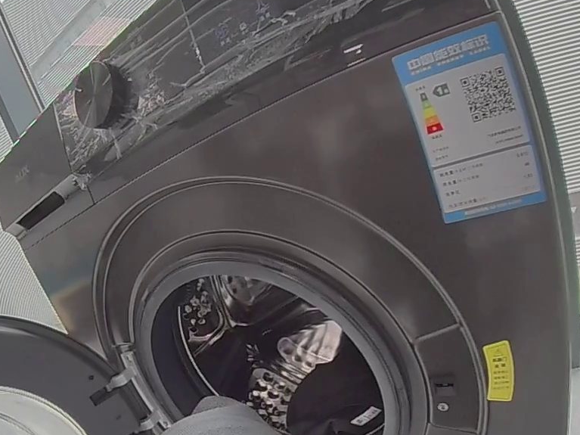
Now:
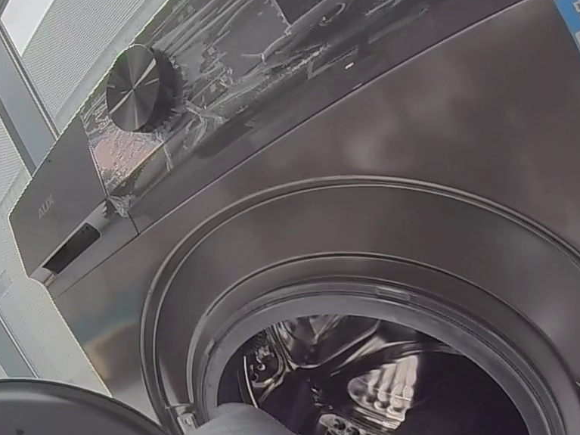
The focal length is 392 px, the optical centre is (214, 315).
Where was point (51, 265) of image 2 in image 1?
[23, 222]
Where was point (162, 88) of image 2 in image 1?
[115, 97]
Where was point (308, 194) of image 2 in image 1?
[216, 187]
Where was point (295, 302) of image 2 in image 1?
[208, 265]
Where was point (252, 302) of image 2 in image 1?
[178, 262]
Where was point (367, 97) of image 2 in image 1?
[257, 122]
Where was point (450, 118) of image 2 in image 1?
[312, 142]
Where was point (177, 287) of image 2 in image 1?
[123, 248]
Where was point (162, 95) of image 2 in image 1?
[115, 103]
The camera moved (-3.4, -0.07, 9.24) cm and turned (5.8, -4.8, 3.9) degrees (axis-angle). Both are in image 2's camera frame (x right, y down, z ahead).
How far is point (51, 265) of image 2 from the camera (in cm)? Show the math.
In image 1: (23, 222)
Lens distortion: too large to triangulate
Depth by eye: about 41.2 cm
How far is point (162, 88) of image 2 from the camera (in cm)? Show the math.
In image 1: (115, 97)
Lens distortion: too large to triangulate
Depth by eye: about 22.7 cm
